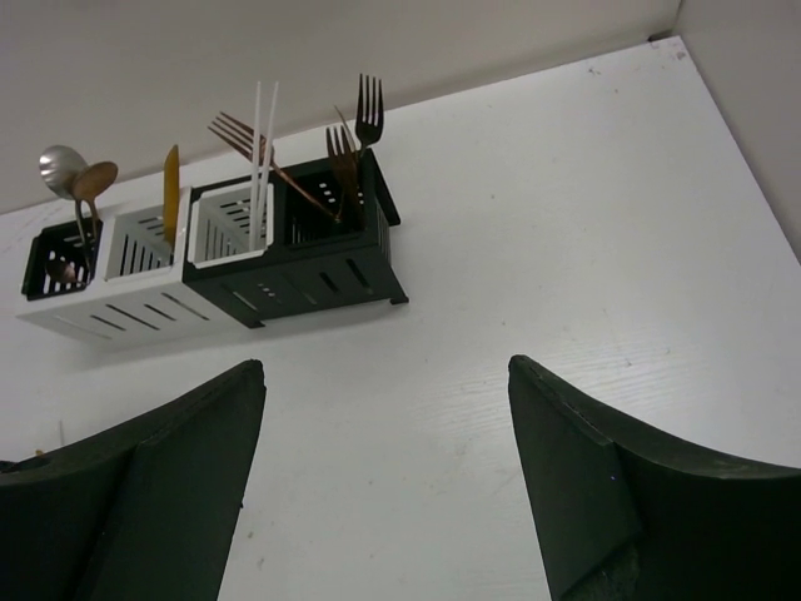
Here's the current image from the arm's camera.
Tell me how far the end effector's fingertips are from the gold knife. Use inches. Digits only.
16.2

